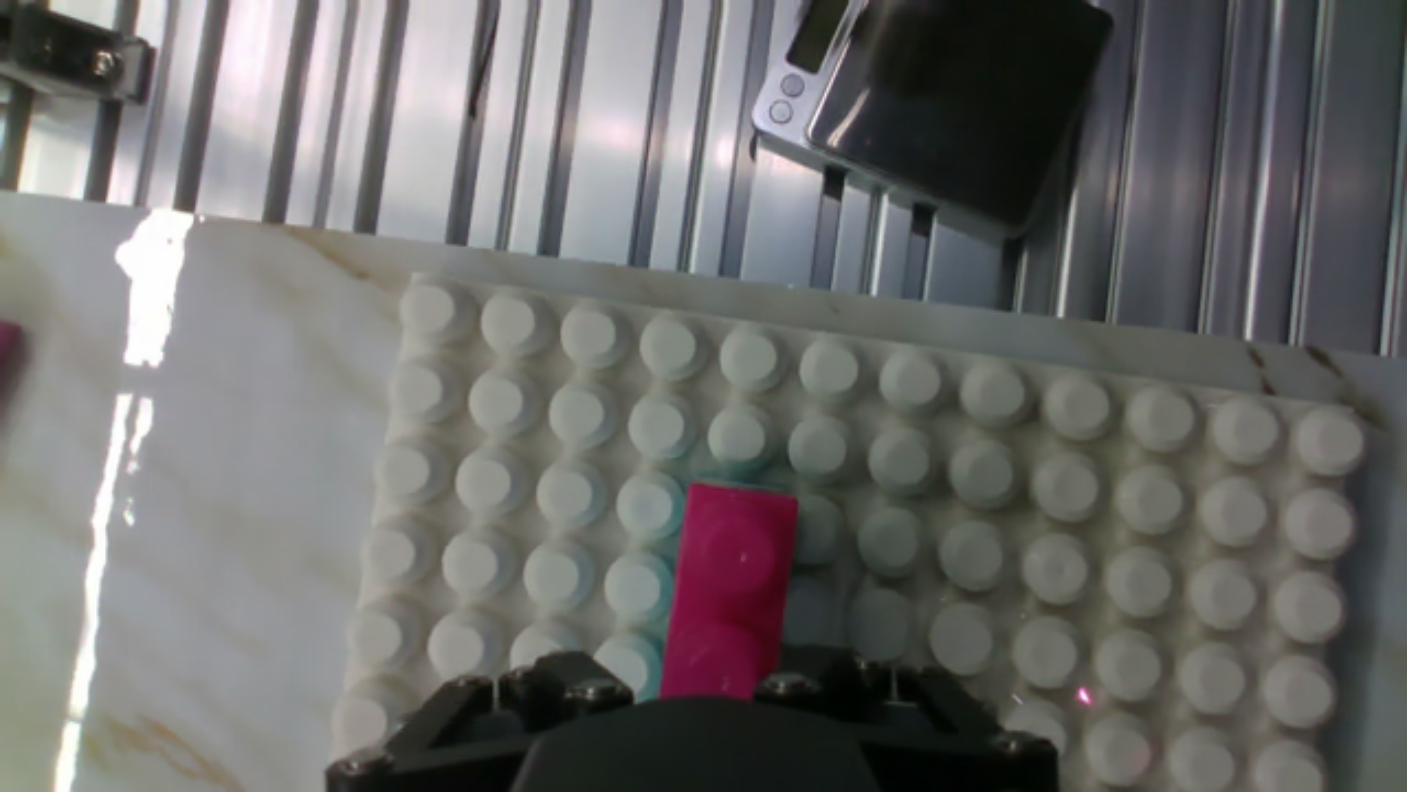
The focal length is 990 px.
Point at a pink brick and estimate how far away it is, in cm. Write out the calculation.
Location: (733, 577)
Endpoints: (675, 587), (786, 602)
Size in the image = √((786 − 675)² + (602 − 587)²) = 112 px
Actual size ≈ 3.0 cm
Depth = focal length × actual size / size in the image = 990 × 3.0 / 112 = 26.5 cm
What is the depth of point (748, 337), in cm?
38.9
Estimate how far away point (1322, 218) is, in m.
0.431
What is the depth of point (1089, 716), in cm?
38.7
